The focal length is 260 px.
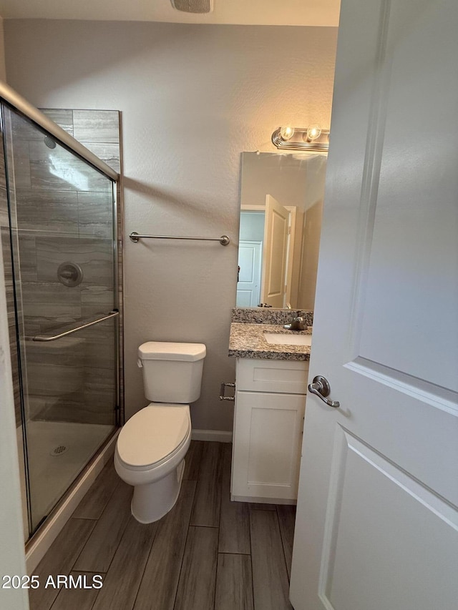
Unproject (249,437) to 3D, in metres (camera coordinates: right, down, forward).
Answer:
(0.10, 0.66, 1.31)

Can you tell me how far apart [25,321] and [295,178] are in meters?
1.70

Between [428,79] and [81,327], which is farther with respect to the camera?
[81,327]

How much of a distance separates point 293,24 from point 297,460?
2423 millimetres

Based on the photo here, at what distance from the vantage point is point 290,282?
5.84 ft

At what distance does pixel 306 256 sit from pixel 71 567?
194 centimetres

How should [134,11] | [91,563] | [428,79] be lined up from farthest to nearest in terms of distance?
[134,11]
[91,563]
[428,79]

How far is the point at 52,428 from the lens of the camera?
4.73ft

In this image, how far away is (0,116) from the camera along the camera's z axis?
1.01 meters

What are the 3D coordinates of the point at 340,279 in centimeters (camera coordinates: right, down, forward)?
(31, -7, 74)

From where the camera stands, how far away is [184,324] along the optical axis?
183 centimetres

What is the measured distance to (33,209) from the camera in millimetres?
1323

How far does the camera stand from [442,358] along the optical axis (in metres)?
0.51

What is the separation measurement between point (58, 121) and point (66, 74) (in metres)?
0.28

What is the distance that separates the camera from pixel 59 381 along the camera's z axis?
4.99ft

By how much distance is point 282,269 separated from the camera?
1.77 meters

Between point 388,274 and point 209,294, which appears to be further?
point 209,294

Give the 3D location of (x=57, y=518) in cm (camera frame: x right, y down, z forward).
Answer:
(-80, 100, 123)

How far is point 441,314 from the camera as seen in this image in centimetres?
51

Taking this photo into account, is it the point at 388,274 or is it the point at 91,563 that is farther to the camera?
the point at 91,563

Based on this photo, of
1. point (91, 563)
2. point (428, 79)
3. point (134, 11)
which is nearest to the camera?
point (428, 79)

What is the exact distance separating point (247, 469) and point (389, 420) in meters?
0.97

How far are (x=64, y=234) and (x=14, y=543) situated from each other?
1407mm
